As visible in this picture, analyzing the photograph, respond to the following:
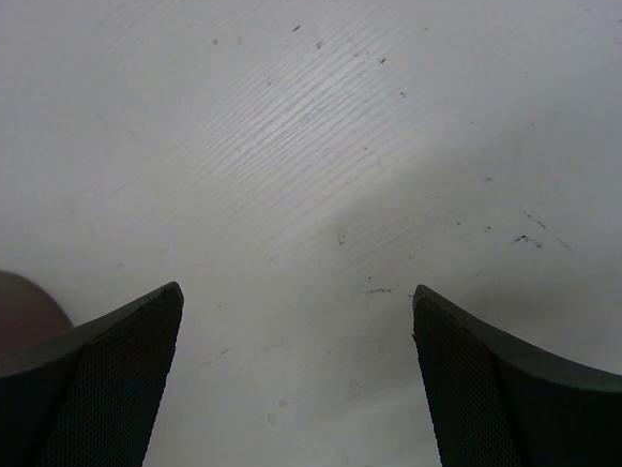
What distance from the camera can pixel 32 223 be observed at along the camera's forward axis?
0.31 meters

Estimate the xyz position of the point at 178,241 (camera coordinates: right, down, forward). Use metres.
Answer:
(-0.089, 0.005, 0.281)

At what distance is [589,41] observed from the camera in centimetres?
20.9

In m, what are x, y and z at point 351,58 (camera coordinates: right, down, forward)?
(0.023, -0.099, 0.239)

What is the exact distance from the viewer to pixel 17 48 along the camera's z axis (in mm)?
296

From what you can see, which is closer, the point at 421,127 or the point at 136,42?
the point at 421,127

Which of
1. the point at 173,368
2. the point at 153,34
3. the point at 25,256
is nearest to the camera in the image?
the point at 153,34

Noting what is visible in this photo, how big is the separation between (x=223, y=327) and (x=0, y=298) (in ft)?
0.54

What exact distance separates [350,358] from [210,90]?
18.8 cm

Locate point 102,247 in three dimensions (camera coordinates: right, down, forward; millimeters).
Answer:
(-148, 10, 297)

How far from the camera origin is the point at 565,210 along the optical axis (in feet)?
0.72

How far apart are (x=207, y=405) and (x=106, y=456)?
0.21m

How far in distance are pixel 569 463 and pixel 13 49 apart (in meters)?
0.38

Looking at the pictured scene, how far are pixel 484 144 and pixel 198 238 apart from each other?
0.599 ft

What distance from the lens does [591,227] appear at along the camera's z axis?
0.22 metres

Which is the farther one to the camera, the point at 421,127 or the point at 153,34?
the point at 153,34

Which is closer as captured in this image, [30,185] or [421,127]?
[421,127]

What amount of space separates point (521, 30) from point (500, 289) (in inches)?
5.39

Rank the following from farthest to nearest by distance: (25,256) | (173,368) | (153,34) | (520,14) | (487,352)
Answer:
(25,256)
(173,368)
(153,34)
(520,14)
(487,352)

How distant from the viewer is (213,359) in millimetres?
286

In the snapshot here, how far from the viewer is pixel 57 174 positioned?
29.9 cm

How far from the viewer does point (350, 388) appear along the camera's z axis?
0.864ft

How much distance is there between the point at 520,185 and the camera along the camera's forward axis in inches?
8.83
